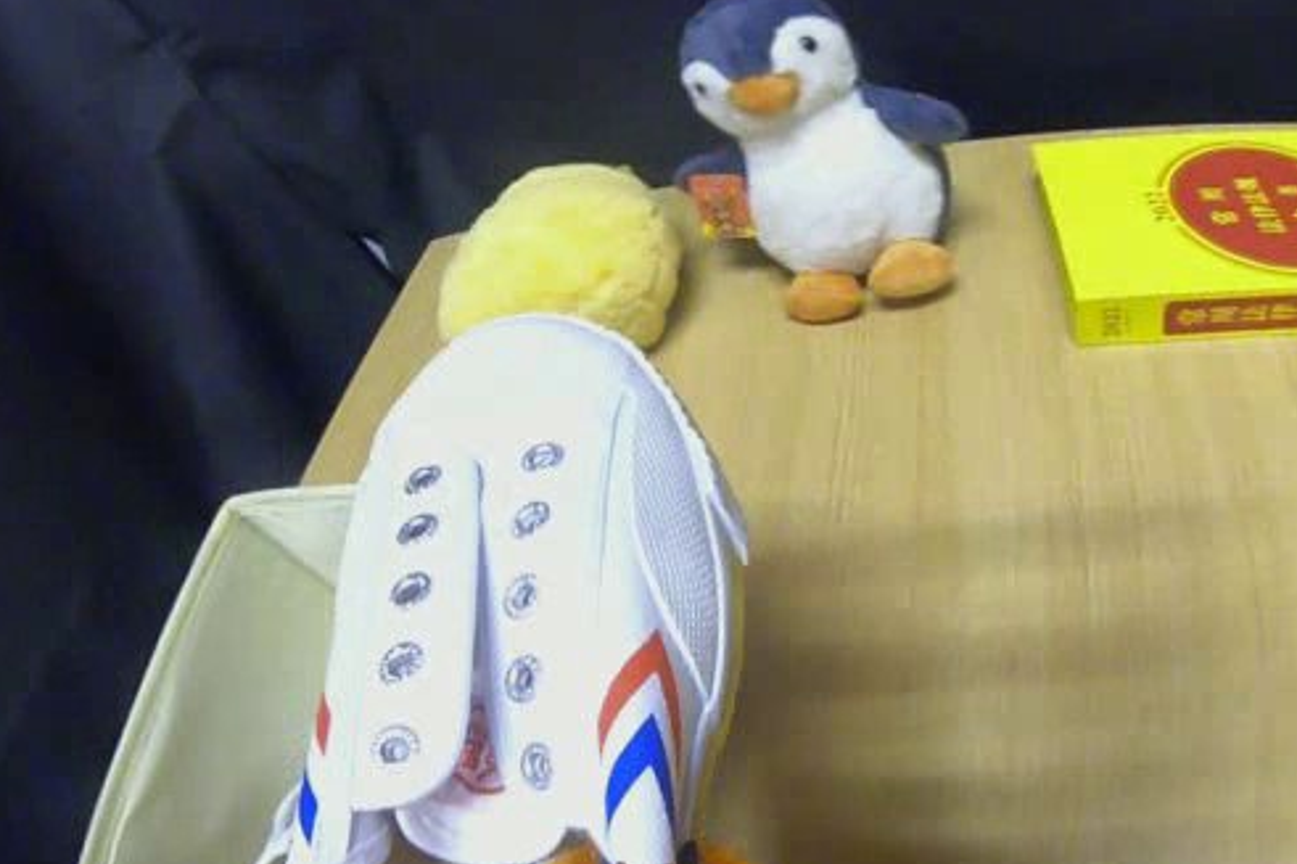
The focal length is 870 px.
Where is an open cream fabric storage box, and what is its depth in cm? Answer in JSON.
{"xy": [186, 751], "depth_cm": 31.1}
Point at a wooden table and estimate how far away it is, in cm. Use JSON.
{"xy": [1256, 698], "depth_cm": 29.3}
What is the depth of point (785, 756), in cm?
37.1
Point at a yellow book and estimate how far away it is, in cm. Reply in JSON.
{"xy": [1256, 236], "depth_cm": 38.8}
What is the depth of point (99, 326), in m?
0.85
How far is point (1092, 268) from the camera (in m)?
0.42
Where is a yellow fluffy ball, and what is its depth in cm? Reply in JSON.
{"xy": [561, 249], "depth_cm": 50.4}
